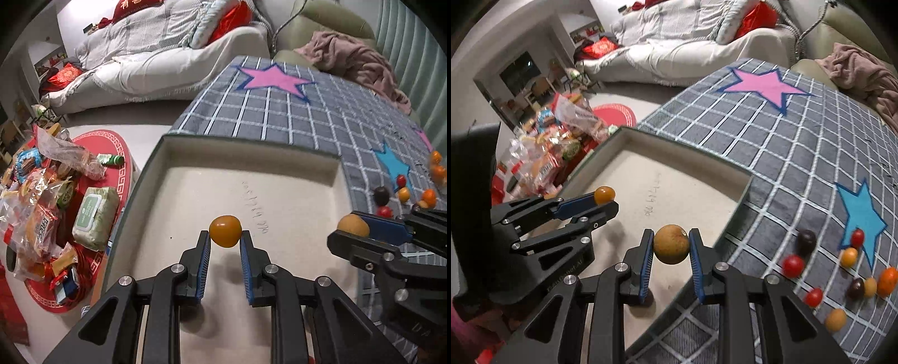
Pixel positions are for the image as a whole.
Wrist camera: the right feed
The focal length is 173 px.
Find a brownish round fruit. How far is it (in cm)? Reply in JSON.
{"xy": [672, 243], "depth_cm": 10.6}
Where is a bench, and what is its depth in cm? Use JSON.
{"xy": [800, 157], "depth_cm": 18.1}
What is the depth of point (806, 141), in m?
0.190
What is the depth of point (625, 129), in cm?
25.0
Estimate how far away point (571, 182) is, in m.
0.220
